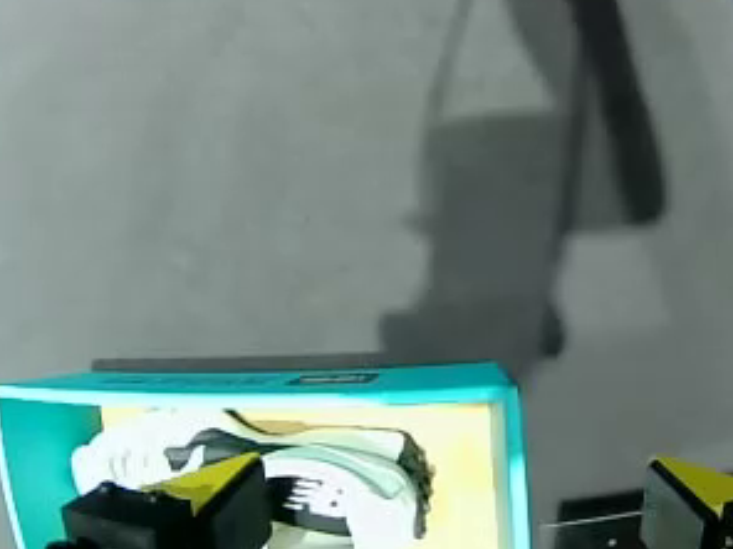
How far off is pixel <226, 335> from whoever took this picture?
=> 42.6 cm
the camera and pixel <684, 312> less than 23 cm apart?
=> No
How far does pixel <650, 43> sit from pixel <226, 335>?
=> 44.7 cm
Tell me the distance from the viewpoint to pixel <560, 485>.
=> 37.2 cm
